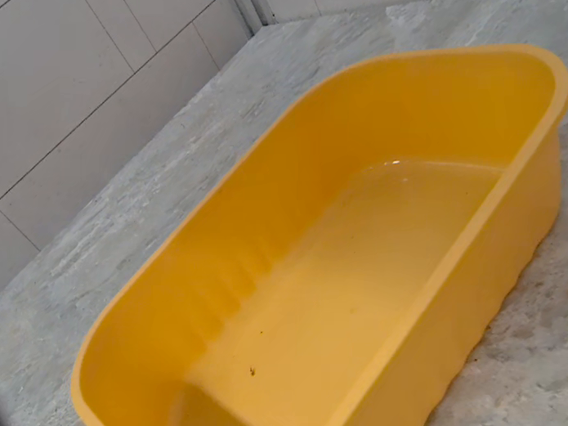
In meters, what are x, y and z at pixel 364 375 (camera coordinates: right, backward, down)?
(0.026, -0.172, 0.050)

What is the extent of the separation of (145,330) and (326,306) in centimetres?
9.8

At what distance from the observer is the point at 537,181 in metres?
0.230

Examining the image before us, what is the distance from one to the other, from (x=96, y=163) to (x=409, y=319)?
547 millimetres

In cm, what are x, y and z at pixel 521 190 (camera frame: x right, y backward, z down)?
(9.4, -22.1, -0.7)

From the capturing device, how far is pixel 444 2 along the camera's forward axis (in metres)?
0.510

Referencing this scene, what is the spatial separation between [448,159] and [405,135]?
0.030 metres

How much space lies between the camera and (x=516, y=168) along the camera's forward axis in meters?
0.209

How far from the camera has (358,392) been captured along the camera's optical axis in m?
0.168

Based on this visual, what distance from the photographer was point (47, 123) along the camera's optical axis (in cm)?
62.0

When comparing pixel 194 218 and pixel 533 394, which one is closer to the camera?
pixel 533 394

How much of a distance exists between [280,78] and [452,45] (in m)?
0.179

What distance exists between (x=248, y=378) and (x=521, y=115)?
0.606 feet

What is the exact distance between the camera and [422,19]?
50.6 centimetres

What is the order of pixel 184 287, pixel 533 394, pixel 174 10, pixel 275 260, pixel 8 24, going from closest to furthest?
pixel 533 394 → pixel 184 287 → pixel 275 260 → pixel 8 24 → pixel 174 10

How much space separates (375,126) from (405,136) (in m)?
0.020

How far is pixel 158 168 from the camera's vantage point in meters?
0.558

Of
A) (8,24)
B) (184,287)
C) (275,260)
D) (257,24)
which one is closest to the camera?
(184,287)

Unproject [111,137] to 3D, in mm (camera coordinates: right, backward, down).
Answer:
(-199, -664, -74)

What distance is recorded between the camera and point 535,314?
23.6 cm

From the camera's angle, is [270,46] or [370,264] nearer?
[370,264]

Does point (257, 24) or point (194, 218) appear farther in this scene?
point (257, 24)

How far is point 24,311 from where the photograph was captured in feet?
1.586
